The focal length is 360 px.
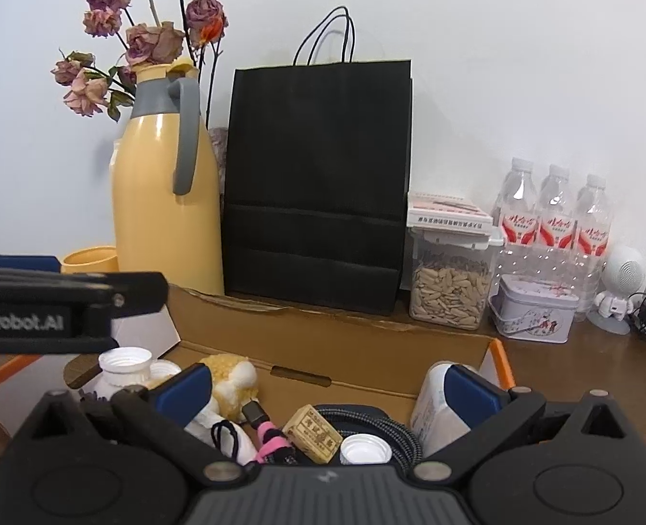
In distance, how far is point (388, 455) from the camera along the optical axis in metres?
0.182

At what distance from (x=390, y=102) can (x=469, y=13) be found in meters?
0.245

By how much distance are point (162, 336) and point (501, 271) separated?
43.9 cm

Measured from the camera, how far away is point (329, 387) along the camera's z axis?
30.8 cm

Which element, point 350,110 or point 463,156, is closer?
point 350,110

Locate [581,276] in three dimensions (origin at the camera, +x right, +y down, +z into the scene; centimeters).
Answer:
(38.1, 1.5, 42.7)

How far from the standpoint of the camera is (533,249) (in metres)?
0.445

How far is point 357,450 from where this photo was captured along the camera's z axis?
183 millimetres

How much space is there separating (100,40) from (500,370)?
3.171 feet

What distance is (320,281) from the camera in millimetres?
480

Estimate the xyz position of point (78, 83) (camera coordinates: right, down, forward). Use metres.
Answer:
(-0.354, -0.265, 0.380)

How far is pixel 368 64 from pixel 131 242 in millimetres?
354

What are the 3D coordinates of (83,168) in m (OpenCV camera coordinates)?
(-0.582, -0.238, 0.707)

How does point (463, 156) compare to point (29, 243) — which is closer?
point (463, 156)

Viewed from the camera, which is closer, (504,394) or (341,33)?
(504,394)

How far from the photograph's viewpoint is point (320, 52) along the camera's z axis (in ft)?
1.650

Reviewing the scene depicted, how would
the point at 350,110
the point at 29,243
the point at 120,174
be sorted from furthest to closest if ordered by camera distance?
the point at 29,243
the point at 350,110
the point at 120,174

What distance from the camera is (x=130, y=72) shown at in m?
0.379

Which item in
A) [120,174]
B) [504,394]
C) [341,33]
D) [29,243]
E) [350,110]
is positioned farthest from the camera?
[29,243]

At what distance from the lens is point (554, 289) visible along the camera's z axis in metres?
0.399

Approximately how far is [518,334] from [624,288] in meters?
0.220

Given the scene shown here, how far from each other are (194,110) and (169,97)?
0.068 meters

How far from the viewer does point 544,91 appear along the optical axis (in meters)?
0.421
